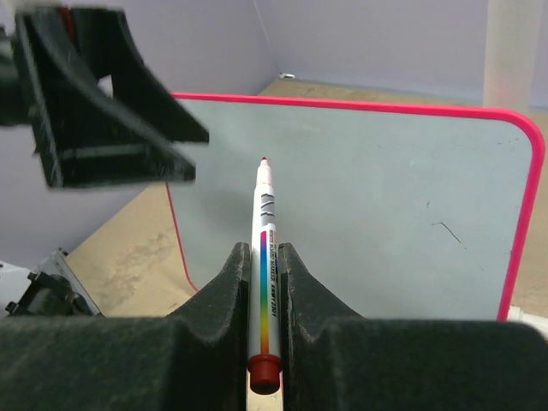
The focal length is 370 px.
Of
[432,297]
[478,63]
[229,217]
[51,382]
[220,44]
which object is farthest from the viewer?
[220,44]

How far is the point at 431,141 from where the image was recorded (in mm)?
254

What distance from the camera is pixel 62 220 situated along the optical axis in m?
0.797

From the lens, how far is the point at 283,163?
1.115 feet

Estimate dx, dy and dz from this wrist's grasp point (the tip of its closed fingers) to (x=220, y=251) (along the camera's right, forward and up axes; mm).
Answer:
(-63, 315, -29)

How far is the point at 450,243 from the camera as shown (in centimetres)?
27.6

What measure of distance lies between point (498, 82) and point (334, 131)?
114 mm

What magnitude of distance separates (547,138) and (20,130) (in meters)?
0.911

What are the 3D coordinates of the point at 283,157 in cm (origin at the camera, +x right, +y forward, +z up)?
(0.9, 33.7, 4.3)

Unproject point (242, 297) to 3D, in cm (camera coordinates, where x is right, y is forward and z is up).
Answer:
(-0.8, 9.6, -2.4)

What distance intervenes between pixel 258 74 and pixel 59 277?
0.727 meters

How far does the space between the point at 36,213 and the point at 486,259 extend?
0.812m

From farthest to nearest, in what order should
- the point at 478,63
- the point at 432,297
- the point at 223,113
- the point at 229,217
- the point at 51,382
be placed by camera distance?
the point at 478,63, the point at 229,217, the point at 223,113, the point at 432,297, the point at 51,382

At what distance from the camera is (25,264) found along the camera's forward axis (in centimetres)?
77.4

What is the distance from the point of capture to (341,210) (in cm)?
32.3

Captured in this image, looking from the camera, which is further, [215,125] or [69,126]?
[215,125]

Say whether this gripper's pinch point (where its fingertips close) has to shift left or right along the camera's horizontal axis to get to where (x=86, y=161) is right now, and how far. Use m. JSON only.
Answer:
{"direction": "left", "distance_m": 0.114}

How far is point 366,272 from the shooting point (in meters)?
0.336

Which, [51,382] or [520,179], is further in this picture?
[520,179]

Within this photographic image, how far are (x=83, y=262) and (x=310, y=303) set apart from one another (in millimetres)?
791

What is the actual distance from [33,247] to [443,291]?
80.4cm

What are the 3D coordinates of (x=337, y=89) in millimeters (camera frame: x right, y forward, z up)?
(152, 898, 279)

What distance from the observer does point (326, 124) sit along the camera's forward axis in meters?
0.297

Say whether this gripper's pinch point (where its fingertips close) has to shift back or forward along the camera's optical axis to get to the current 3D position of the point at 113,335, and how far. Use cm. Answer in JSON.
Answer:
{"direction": "back", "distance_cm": 11.4}

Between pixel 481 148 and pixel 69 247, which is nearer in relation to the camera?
pixel 481 148

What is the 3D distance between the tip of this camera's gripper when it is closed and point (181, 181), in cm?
12.3

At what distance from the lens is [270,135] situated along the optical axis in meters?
0.336
